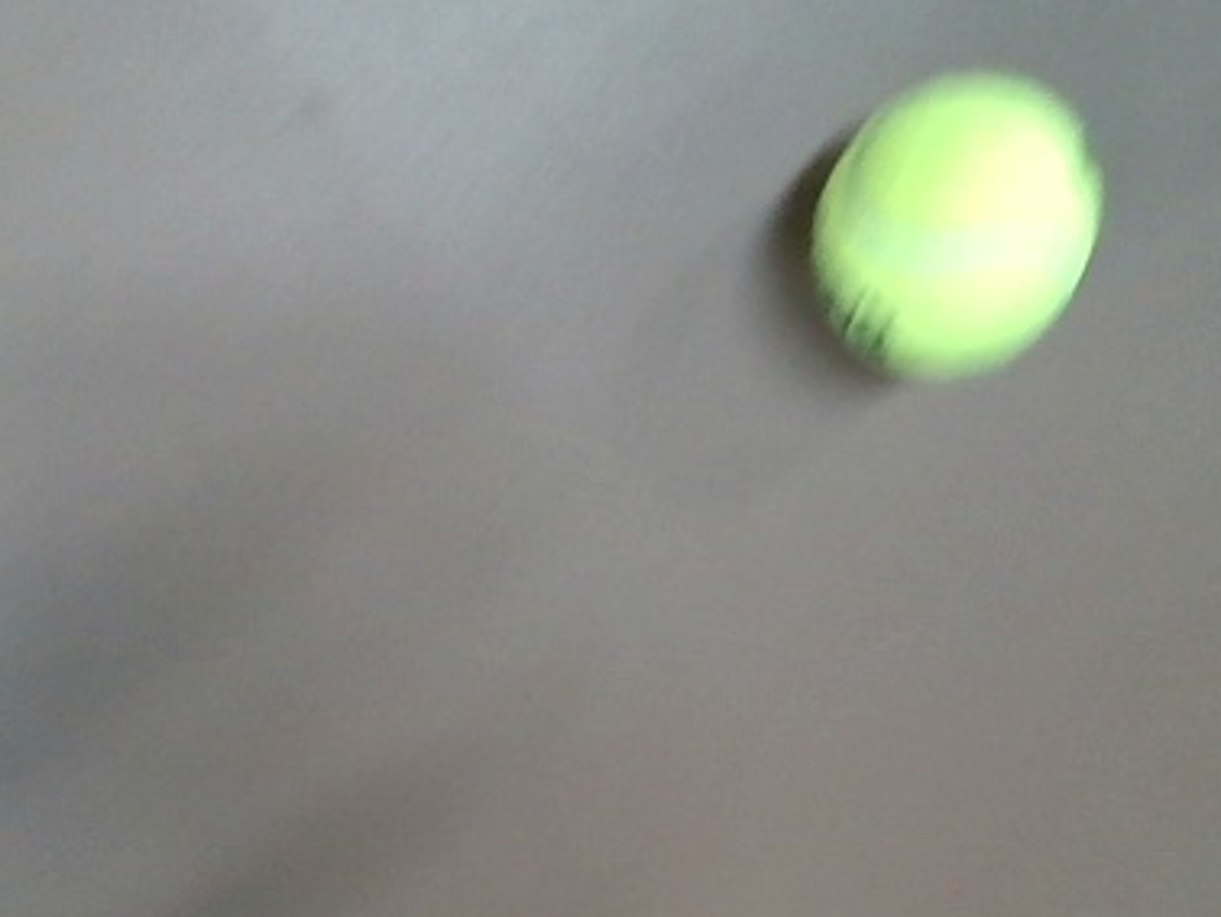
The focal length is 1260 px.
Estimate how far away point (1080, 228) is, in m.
0.301
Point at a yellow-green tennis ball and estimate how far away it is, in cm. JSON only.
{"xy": [963, 199], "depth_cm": 29.3}
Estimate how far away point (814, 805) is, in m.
0.402
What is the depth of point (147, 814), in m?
0.375
